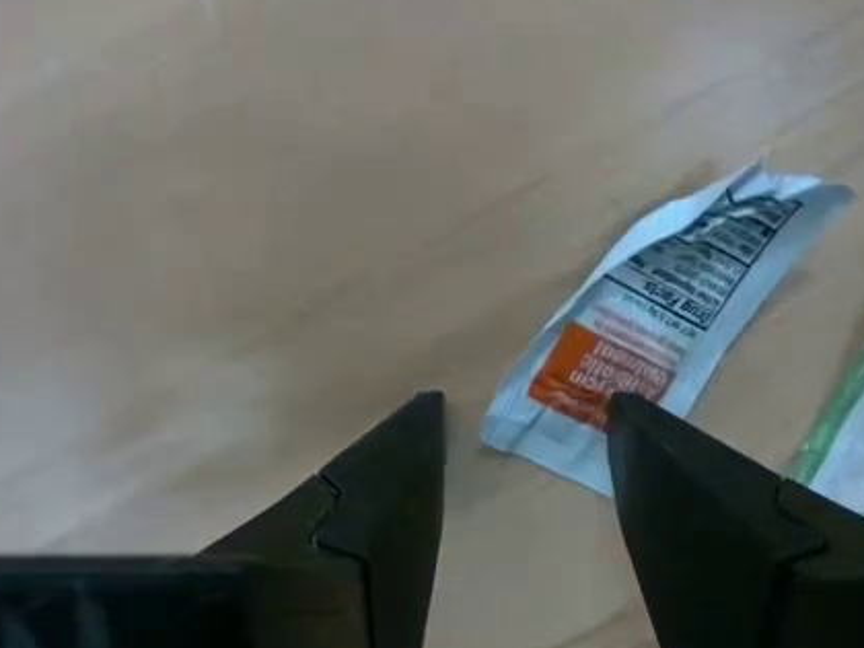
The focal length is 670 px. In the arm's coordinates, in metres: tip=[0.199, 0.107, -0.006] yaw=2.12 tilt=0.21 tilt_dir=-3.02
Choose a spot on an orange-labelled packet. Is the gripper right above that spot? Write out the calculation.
Orange-labelled packet: pixel (649, 330)
Where the gripper would land: (525, 425)
Offset right in the picture ≈ 0.021 m
Offset up in the picture ≈ 0.015 m
Picture right, in the arm's axes = (cos(yaw), sin(yaw)) = (cos(2.12), sin(2.12)) = (-0.522, 0.853)
Picture up, in the arm's axes = (-sin(yaw), cos(yaw)) = (-0.853, -0.522)
Move = offset right × picture right + offset up × picture up = 0.021 × (-0.522, 0.853) + 0.015 × (-0.853, -0.522) = (-0.024, 0.010) m
New position = tip + move = (0.199, 0.107) + (-0.024, 0.010) = (0.175, 0.117) m
Length of the move = √((-0.024)² + 0.010²) = 0.026 m
Lined up (within 0.02 m)? 0.026 ≥ 0.02, so no
